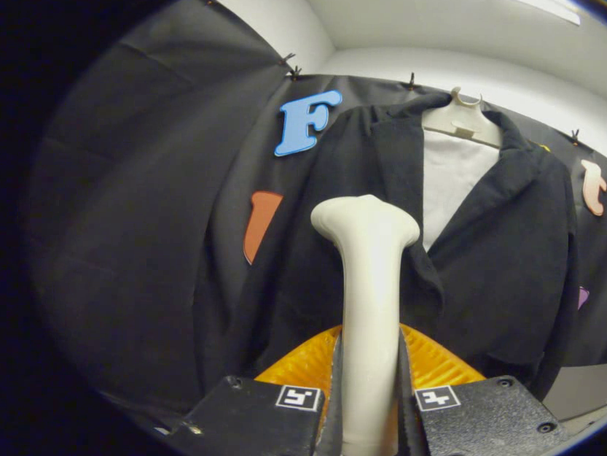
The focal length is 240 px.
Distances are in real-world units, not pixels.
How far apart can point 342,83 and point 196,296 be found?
3.951 feet

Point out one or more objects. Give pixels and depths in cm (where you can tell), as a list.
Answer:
- white shirt [452, 178]: 24.2 cm
- grey tabletop [593, 389]
- cream-white garment steamer [369, 295]: 12.0 cm
- black jacket [499, 259]: 18.8 cm
- white hanger [458, 120]

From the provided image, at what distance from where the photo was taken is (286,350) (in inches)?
9.39

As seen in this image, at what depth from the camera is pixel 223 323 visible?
33.45 inches

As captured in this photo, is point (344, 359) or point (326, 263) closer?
point (344, 359)

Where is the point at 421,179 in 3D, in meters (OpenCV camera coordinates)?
(0.134, -0.066, 0.243)

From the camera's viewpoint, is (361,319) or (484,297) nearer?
(361,319)

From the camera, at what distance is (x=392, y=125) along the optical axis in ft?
0.896

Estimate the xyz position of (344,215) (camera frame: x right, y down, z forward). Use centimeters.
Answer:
(2.8, -1.0, 16.2)

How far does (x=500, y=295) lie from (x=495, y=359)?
0.089 metres

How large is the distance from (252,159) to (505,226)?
0.879 meters

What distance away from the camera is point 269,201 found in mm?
829

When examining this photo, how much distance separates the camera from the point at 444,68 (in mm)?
1013

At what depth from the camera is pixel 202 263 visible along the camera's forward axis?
32.77 inches

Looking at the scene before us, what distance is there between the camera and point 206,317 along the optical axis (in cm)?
84.6

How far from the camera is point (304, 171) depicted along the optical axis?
33.4 centimetres

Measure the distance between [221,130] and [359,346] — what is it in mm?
897

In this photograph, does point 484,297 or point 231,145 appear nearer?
point 484,297
